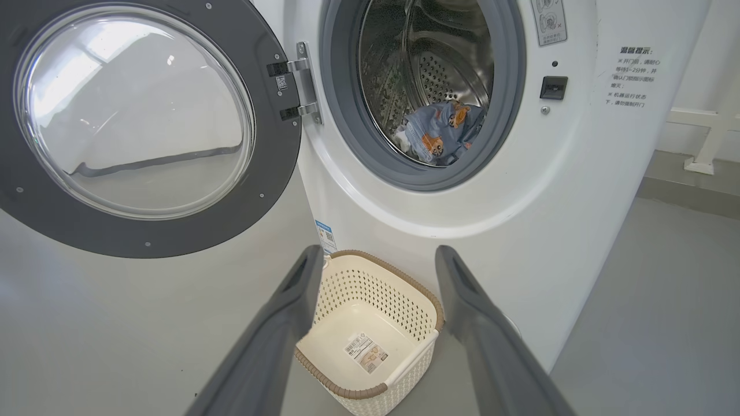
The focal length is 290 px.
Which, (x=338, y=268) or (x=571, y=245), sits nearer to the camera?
(x=571, y=245)

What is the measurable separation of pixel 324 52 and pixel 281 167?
20.5cm

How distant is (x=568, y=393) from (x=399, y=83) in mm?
623

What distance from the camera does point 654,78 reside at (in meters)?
0.197

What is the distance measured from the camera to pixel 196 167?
0.428 m

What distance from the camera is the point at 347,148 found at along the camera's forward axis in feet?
1.698

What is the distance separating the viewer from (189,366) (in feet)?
1.789

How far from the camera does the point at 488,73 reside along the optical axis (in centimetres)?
58.6

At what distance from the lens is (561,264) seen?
31.7cm

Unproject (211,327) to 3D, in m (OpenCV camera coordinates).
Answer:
(-0.347, 0.275, 0.623)

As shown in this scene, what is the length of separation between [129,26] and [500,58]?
42.5 cm

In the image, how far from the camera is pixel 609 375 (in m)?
0.420

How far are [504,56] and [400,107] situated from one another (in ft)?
1.038

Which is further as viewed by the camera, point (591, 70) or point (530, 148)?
point (530, 148)

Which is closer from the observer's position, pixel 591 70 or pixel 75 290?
pixel 591 70

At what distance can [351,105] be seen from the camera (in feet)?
1.637

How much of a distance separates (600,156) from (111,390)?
0.852 meters

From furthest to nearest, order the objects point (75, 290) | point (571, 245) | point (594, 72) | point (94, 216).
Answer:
point (75, 290), point (94, 216), point (571, 245), point (594, 72)

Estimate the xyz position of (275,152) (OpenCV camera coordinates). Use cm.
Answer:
(-16.1, -9.1, 49.8)

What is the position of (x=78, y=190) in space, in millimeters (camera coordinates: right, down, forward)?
(-374, -18, 353)

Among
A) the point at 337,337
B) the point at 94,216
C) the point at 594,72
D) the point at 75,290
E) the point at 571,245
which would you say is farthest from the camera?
the point at 75,290

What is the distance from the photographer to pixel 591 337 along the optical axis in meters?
0.477

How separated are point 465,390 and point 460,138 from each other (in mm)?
408
